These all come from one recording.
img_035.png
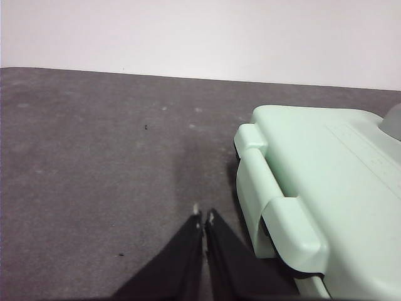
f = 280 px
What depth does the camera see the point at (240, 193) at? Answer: ~29.3 cm
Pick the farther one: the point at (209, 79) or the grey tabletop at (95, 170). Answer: the point at (209, 79)
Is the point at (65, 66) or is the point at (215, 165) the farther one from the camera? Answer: the point at (65, 66)
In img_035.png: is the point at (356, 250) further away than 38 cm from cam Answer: no
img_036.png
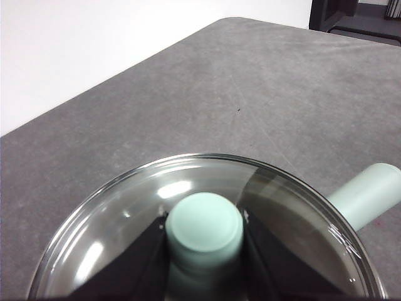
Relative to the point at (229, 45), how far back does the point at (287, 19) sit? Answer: ~44.0 cm
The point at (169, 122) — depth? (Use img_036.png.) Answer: ~47.1 cm
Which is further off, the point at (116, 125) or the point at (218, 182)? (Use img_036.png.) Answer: the point at (116, 125)
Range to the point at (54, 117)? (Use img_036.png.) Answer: ~50.4 cm
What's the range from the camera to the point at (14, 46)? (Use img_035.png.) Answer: ~60.8 cm
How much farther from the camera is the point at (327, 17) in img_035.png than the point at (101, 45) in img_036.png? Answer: 11.1 cm
